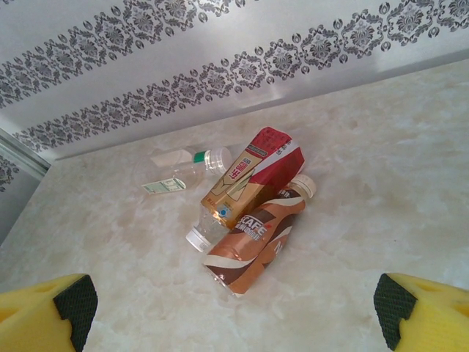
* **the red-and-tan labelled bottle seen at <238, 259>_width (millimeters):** 51
